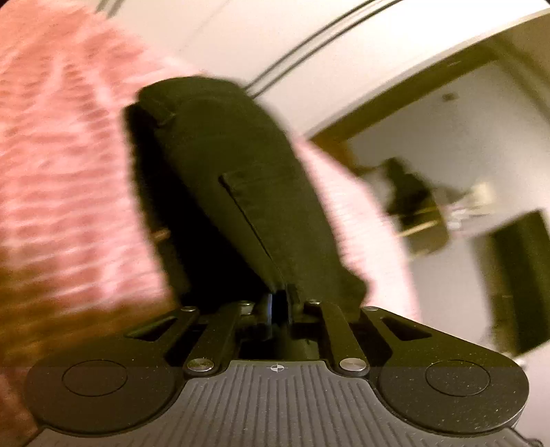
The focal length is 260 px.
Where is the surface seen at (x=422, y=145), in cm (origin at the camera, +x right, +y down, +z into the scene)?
(144.4, -77.4, 218.6)

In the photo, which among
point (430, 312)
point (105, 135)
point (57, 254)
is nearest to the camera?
point (57, 254)

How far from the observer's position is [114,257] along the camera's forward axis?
181 millimetres

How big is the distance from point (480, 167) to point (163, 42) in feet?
8.141

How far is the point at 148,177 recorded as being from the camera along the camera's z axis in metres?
0.222

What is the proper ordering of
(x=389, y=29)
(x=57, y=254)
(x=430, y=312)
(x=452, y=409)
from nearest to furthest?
(x=452, y=409), (x=57, y=254), (x=389, y=29), (x=430, y=312)

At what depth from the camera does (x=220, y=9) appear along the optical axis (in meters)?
0.753

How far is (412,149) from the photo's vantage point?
7.388ft

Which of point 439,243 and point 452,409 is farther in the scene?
point 439,243

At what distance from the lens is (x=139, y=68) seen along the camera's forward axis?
0.264m

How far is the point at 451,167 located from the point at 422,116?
677 millimetres

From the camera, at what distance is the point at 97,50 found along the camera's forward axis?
0.710 ft

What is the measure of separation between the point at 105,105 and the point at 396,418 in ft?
1.042

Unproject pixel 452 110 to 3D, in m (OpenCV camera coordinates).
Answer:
(1.800, -1.165, 2.007)

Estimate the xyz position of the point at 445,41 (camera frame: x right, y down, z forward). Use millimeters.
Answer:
(918, -989, 904)

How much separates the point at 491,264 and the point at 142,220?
91.01 inches

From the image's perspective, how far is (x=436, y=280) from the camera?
1.838 meters

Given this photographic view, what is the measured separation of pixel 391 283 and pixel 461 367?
2.086 ft

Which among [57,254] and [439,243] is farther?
[439,243]

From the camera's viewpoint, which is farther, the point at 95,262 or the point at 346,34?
the point at 346,34

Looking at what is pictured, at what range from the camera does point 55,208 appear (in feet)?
0.501

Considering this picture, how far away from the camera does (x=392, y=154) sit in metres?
2.397

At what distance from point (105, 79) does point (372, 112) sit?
290.5cm
